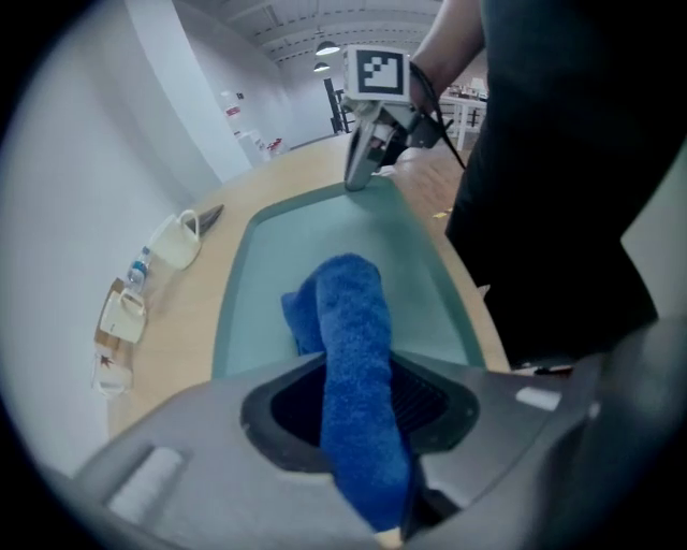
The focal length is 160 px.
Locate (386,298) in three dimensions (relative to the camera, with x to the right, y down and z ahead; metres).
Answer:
(0.035, 0.024, 0.142)

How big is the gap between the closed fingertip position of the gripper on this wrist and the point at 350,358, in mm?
28

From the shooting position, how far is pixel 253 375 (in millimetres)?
66

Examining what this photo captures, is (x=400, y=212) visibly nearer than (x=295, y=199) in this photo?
Yes

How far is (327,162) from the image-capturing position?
1.101 ft

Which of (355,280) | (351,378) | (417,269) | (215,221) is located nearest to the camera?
(351,378)

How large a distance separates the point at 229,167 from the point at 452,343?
4.181ft

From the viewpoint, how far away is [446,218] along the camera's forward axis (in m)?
1.05

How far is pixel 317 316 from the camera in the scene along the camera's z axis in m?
0.11

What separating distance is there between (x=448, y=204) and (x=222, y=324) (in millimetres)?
1480

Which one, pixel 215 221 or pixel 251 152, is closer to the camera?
pixel 215 221

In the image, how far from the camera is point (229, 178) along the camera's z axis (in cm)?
77.0

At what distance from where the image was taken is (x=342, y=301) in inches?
4.06

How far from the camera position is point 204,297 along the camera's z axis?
193 millimetres

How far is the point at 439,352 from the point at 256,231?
11.48 inches

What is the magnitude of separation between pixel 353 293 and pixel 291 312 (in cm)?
5.6

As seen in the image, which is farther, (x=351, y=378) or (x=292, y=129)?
(x=292, y=129)

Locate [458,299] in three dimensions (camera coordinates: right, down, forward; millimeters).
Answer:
(92, 23, 118)

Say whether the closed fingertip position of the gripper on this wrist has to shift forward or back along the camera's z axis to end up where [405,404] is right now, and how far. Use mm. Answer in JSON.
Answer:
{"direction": "back", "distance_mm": 32}

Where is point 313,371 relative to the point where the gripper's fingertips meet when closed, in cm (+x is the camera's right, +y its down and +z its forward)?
(-2.7, 0.2, -3.0)

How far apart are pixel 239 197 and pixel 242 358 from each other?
39.8 cm

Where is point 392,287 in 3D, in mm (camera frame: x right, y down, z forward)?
(41, 15, 146)

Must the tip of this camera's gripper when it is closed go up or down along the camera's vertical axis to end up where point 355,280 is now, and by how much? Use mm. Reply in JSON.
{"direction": "up", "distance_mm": 47}

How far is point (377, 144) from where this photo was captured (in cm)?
16.9

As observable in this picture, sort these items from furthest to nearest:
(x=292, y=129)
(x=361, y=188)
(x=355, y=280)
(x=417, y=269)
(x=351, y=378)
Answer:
(x=292, y=129)
(x=361, y=188)
(x=417, y=269)
(x=355, y=280)
(x=351, y=378)

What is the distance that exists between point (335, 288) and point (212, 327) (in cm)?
18.2

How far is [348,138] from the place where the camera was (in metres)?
0.42
